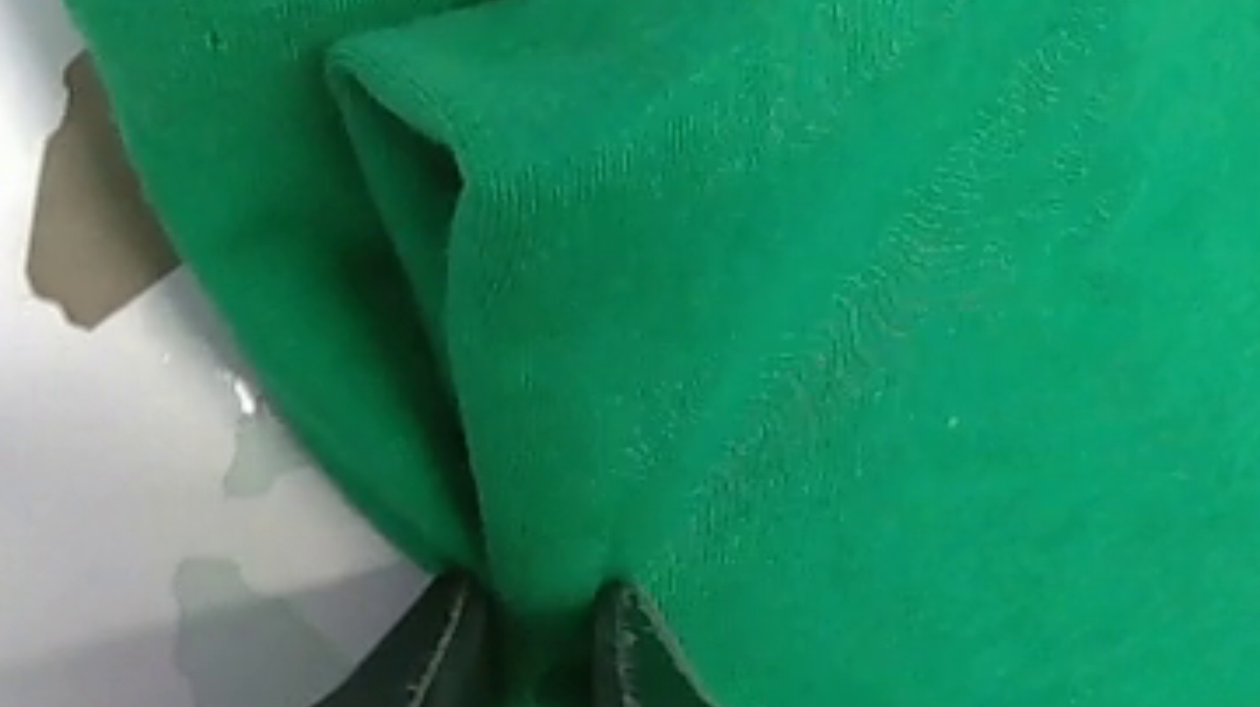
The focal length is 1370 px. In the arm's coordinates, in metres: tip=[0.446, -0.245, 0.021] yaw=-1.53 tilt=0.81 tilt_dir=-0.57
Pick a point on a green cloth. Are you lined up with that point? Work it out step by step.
Green cloth: at (897, 96)
Going straight down, the gripper lands at: (538, 604)
Offset right in the image ≈ 0.033 m
Offset up in the image ≈ 0.055 m
Image right, in the arm's axes = (cos(yaw), sin(yaw)) = (cos(-1.53), sin(-1.53)) = (0.041, -0.999)
Image up, in the arm's axes = (-sin(yaw), cos(yaw)) = (0.999, 0.041)
Move = offset right * image right + offset up * image up = 0.033 * (0.041, -0.999) + 0.055 * (0.999, 0.041) = (0.056, -0.031) m
Target = tip + move = (0.446, -0.245) + (0.056, -0.031) = (0.502, -0.276) m
Distance to move = sqrt(0.056^2 + (-0.031)^2) = 0.064 m
Lined up (within 0.02 m)? 0.064 >= 0.02, so no
